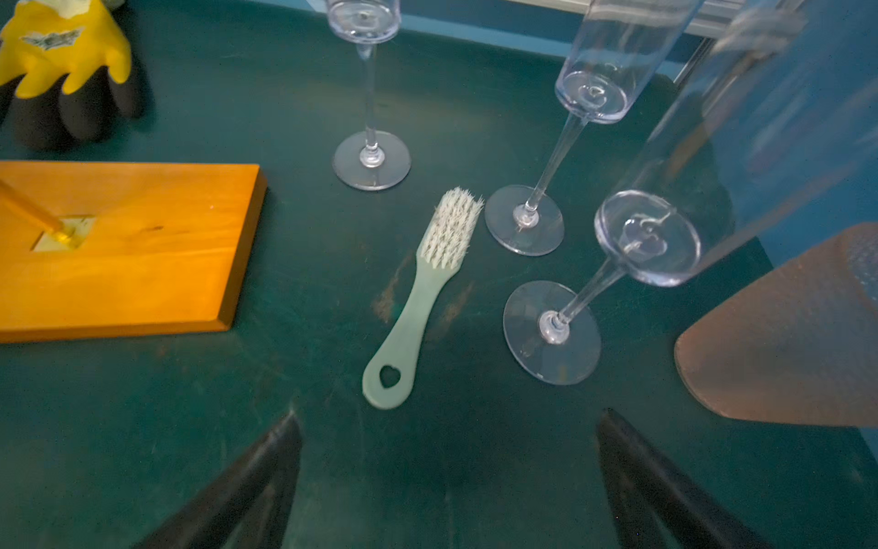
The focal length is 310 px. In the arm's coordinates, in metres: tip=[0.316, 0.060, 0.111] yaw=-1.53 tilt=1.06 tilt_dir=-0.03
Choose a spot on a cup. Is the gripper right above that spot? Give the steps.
Cup: at (783, 333)
Going straight down, the gripper lands at: (419, 446)
Offset right in the picture: about 0.192 m
Offset up in the picture: about 0.044 m
Picture right, in the arm's axes = (cos(yaw), sin(yaw)) = (cos(-1.53), sin(-1.53)) = (0.041, -0.999)
Picture up, in the arm's axes = (-sin(yaw), cos(yaw)) = (0.999, 0.041)
Move = offset right * picture right + offset up * picture up = 0.192 * (0.041, -0.999) + 0.044 * (0.999, 0.041) = (0.052, -0.190) m
New position = tip + move = (0.316, 0.060) + (0.052, -0.190) = (0.368, -0.130) m
Distance to move = sqrt(0.052^2 + (-0.190)^2) = 0.197 m
Lined up (within 0.02 m)? 0.197 >= 0.02, so no
